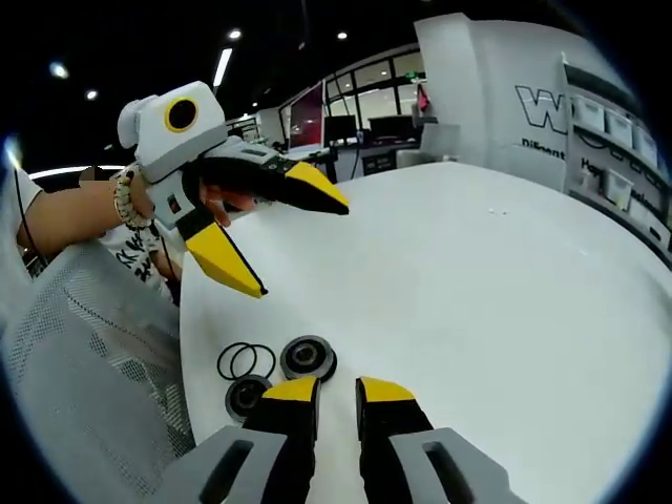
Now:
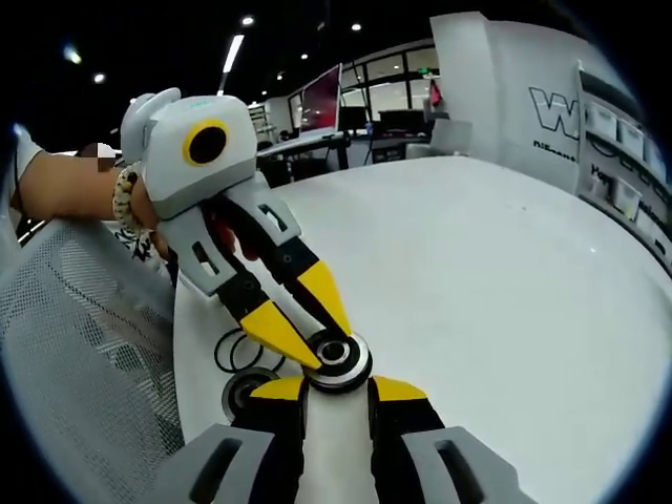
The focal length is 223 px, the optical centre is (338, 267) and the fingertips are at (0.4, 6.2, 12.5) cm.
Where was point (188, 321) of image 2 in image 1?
[193, 336]
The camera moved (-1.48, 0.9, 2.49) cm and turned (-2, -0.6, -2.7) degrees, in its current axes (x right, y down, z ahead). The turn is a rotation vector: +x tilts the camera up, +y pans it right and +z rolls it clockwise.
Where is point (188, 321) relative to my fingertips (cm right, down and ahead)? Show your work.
In image 1: (193, 336)
Lens distortion: too large to triangulate
Depth by eye: about 18.0 cm
Right of the camera: about -14.9 cm
Down from the camera: about 5.4 cm
From the fingertips = (right, down, depth) - fingertips = (-14.9, 5.4, 18.0) - (0.4, 6.2, 12.5) = (-15.3, -0.8, 5.5) cm
Between the fingers? no
